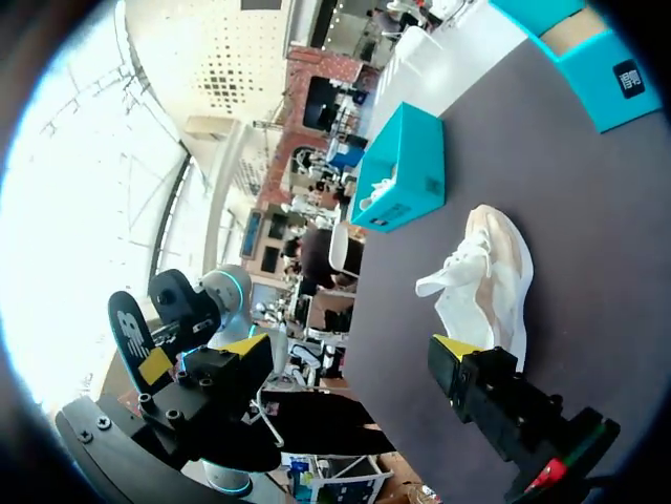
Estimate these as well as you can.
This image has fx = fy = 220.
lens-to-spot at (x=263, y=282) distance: 6.43 meters
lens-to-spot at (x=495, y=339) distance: 0.21 meters
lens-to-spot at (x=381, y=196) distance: 0.53 meters
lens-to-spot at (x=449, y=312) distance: 0.28 meters
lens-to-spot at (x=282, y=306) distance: 4.15 meters
